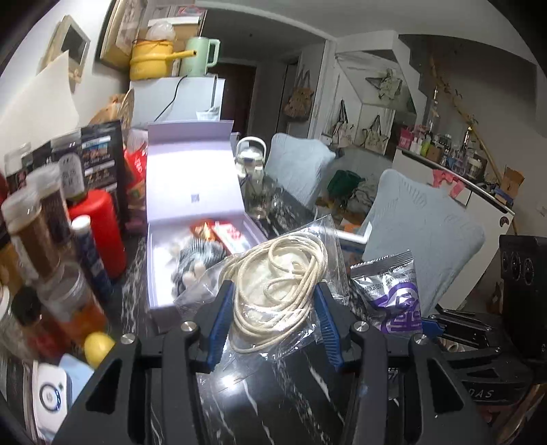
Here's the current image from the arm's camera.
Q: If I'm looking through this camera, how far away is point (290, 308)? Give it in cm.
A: 10.1 centimeters
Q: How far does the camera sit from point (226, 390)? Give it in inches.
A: 8.0 inches
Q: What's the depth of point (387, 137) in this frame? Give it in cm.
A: 224.2 centimeters
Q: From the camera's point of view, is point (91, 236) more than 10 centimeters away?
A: Yes
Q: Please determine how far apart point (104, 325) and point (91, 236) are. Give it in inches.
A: 5.2 inches
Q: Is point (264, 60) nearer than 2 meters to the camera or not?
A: No
